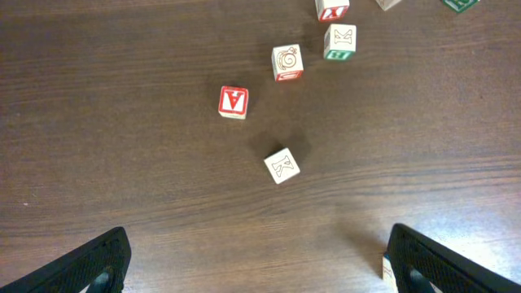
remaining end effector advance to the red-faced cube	22 centimetres
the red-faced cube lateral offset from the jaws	left 3 centimetres
